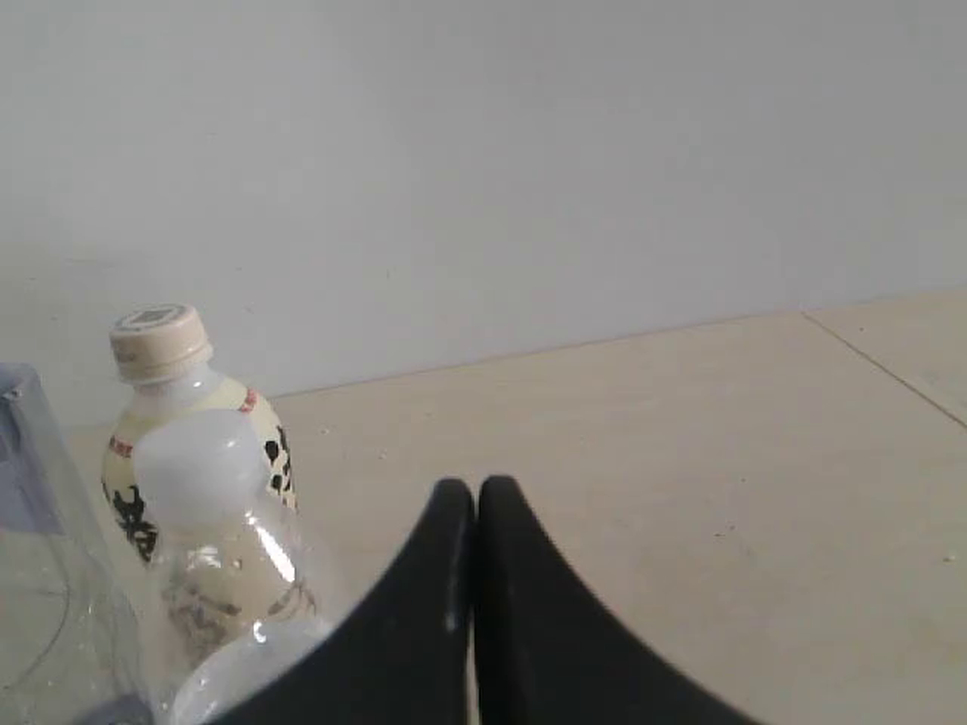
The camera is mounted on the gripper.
The gripper needs to line up with the bluish bottle at (30,500); what side-to-side move does that take?
Left by 6.2 inches.
would 7.3 inches of forward travel leave the gripper short of the bluish bottle at (30,500)
True or false?
False.
